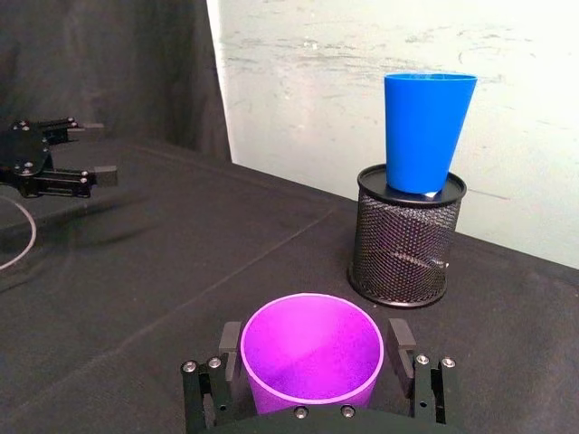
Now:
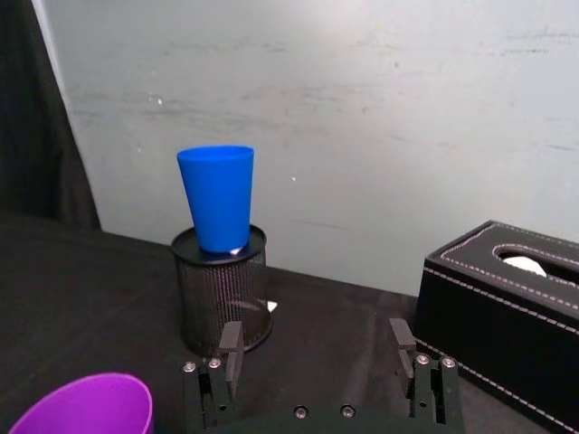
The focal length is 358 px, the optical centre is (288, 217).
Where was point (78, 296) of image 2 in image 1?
[242, 224]
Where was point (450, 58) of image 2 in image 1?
out of view
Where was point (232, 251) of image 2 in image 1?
[426, 194]
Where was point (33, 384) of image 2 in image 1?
[216, 294]
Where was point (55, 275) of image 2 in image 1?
[220, 203]
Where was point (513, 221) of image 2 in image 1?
out of view
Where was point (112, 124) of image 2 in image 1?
[264, 70]
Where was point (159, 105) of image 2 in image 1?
[314, 50]
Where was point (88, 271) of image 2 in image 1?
[248, 204]
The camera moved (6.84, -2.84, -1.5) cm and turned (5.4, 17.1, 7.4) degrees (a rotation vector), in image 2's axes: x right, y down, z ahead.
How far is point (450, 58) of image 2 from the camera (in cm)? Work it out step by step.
Same point in image 1: out of view, so can't triangulate
Depth by eye ≈ 53.5 cm
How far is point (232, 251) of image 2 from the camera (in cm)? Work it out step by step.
Same point in image 1: (426, 194)
Lens distortion: small
With the camera's turn undone = (426, 194) rotated by (-5.4, -17.1, -7.4) degrees = (311, 219)
Parallax in x = 311 - 232 = 79 px
Pixels from centre = 311 - 288 = 23 px
Depth = (focal length * move right - pixels from centre * move ahead) / parallax = (358 * 6.84 - 23 * (-1.5)) / 79 = (2448.72 - (-34.5)) / 79 = 2483.22 / 79 = 31.4 cm
